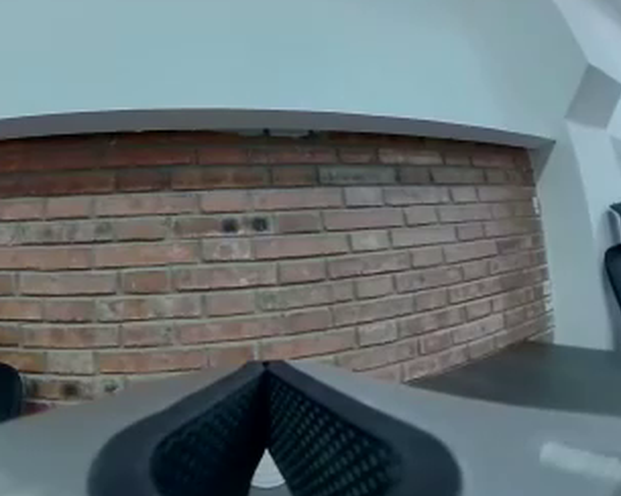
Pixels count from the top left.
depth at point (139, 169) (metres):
0.602
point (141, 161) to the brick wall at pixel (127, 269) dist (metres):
0.248
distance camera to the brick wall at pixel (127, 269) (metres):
0.585
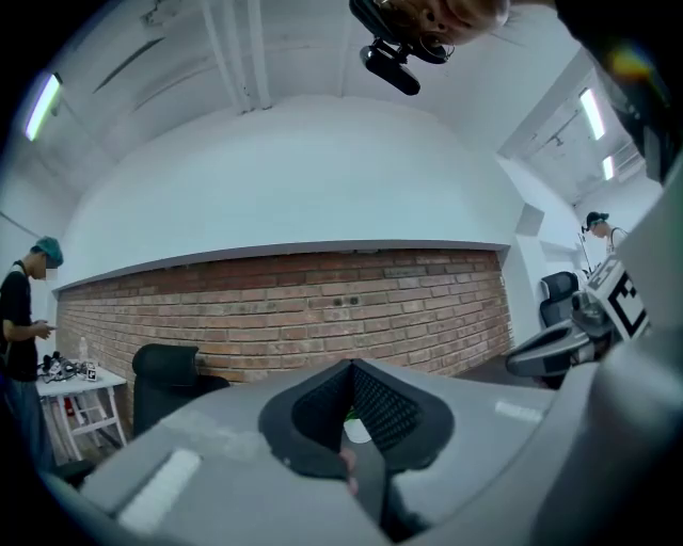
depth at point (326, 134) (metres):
0.787
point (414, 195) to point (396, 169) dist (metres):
0.196
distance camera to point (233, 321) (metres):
0.604
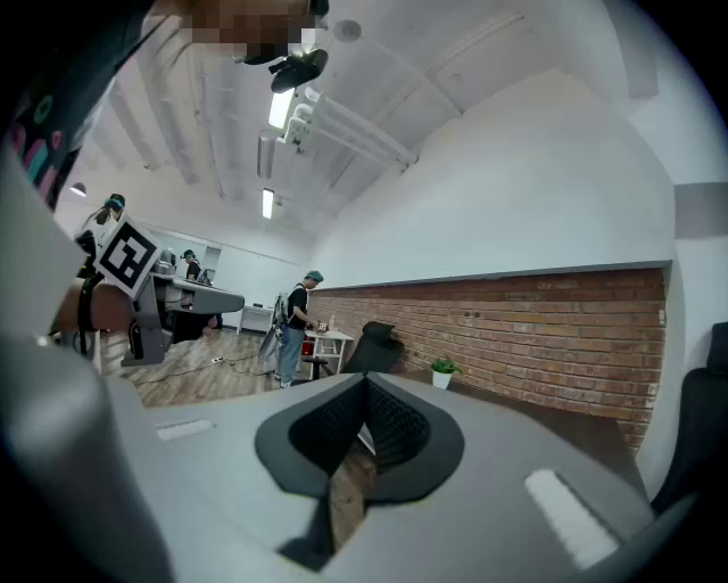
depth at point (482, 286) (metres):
0.951
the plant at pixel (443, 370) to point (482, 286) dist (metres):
0.569
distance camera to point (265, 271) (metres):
4.094
